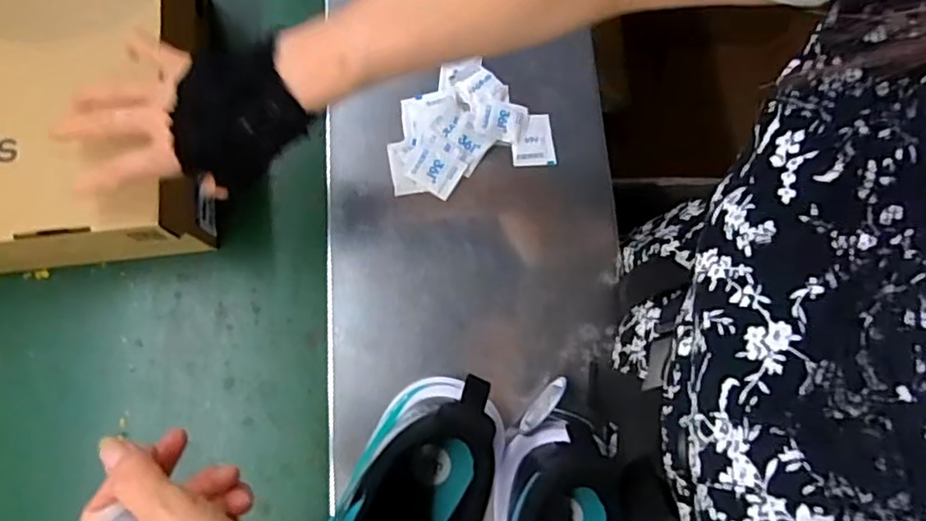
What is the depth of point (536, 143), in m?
0.520
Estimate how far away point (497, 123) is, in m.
0.519
